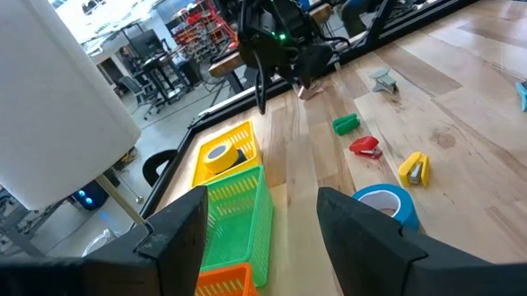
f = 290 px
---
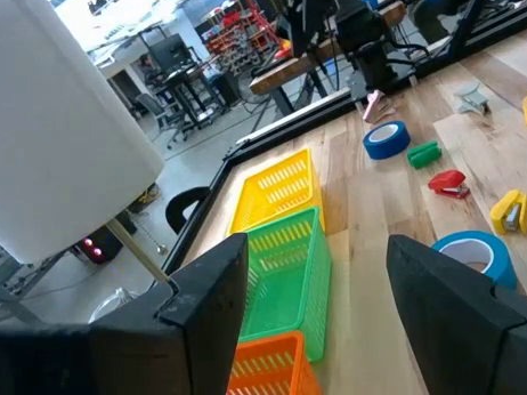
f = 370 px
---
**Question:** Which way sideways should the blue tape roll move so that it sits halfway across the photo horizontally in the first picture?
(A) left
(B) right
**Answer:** A

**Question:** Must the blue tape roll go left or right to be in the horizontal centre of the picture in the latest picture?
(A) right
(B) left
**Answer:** B

